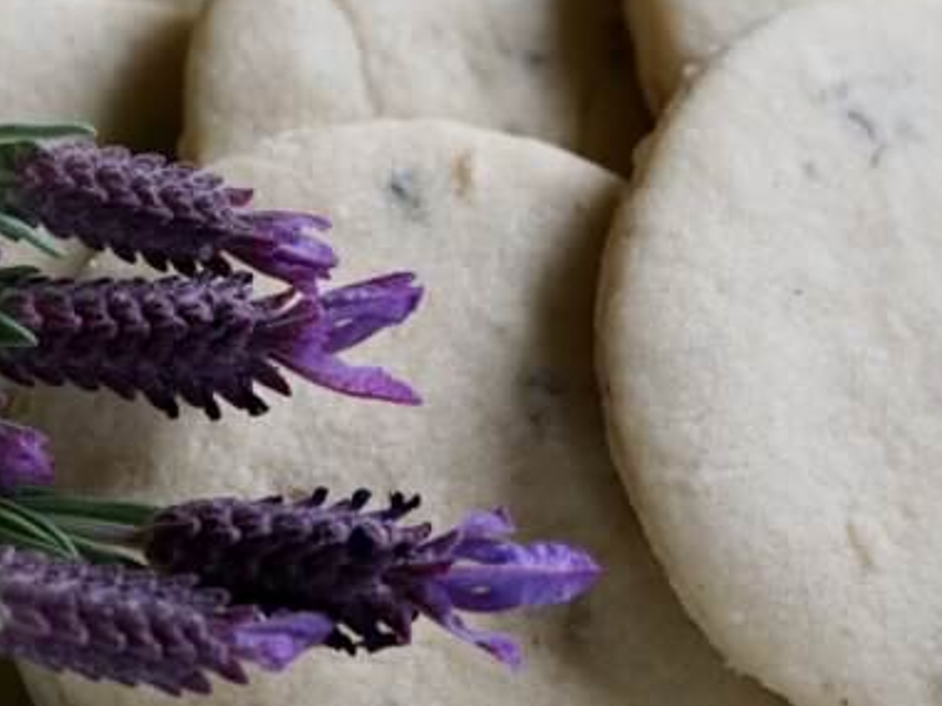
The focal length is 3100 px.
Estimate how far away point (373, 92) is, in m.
0.294
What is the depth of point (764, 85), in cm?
27.9
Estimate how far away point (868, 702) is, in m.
0.259
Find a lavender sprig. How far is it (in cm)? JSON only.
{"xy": [365, 566], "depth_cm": 23.5}
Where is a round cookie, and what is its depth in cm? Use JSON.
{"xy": [464, 449], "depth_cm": 26.6}
